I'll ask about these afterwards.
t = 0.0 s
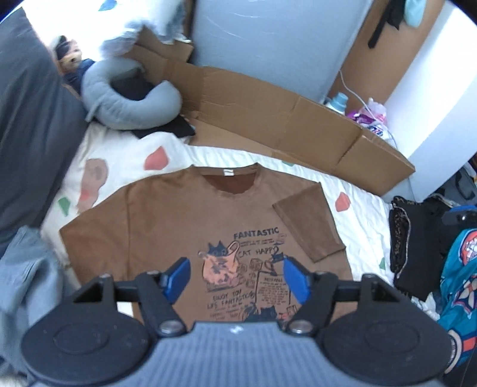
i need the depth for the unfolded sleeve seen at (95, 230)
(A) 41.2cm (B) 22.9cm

A

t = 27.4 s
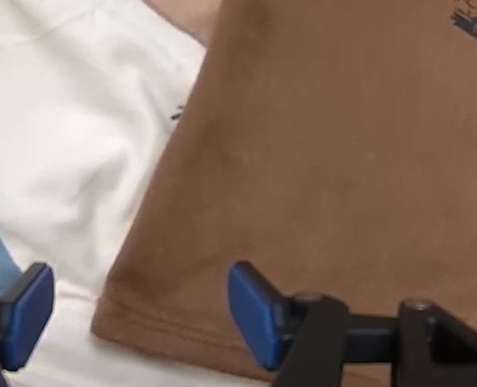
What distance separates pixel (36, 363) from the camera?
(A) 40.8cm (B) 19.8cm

B

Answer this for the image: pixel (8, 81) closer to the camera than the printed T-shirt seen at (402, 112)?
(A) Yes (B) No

A

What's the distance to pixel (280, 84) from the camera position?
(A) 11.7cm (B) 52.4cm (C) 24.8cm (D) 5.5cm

C

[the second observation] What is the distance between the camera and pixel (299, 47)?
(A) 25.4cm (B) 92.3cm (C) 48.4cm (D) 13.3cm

A

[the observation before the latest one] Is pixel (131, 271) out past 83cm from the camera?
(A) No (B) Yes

A

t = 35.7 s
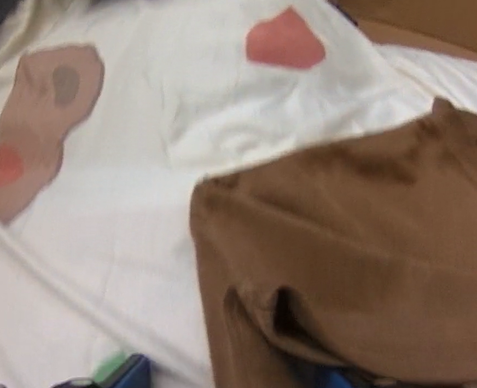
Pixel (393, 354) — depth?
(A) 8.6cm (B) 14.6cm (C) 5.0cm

B

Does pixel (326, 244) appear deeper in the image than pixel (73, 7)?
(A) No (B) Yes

A

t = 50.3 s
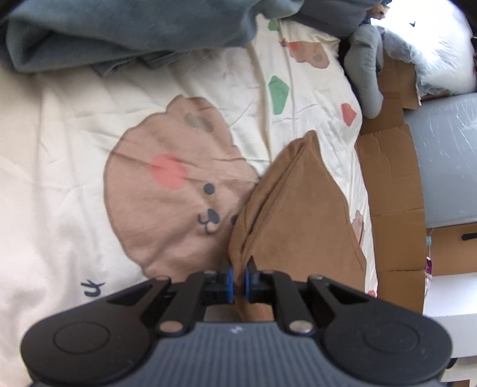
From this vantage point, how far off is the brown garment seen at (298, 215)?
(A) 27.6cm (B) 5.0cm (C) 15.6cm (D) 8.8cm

A

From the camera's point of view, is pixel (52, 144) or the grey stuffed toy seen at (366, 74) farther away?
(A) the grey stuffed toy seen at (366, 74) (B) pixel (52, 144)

A

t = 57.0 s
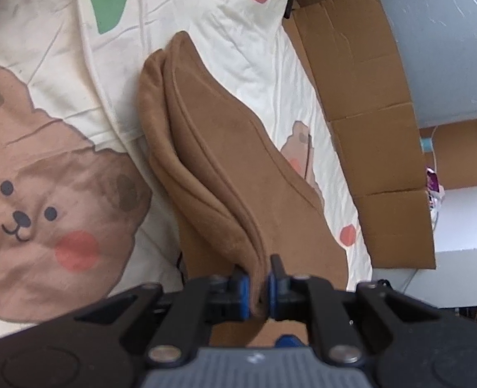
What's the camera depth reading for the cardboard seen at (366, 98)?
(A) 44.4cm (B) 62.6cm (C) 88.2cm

B

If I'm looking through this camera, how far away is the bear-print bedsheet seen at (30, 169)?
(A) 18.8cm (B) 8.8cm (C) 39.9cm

A

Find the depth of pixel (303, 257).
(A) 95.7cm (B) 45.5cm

B

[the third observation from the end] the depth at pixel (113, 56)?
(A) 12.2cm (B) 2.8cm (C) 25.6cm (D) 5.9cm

C

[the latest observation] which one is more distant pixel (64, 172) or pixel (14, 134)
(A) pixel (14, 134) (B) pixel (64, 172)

B

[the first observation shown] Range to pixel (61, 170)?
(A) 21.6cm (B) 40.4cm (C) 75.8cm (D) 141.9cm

B

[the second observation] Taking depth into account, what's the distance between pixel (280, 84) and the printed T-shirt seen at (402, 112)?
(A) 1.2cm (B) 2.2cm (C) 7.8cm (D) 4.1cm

C

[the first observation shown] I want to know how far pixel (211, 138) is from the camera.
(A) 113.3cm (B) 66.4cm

B

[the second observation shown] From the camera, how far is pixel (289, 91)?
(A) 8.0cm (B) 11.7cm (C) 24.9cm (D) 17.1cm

C

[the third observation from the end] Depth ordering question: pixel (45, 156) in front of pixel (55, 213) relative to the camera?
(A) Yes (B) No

B

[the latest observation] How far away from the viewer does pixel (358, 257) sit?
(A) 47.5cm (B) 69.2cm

B

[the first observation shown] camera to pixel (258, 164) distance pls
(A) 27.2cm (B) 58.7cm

B

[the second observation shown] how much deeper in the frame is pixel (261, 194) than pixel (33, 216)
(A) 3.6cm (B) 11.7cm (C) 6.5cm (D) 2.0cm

A

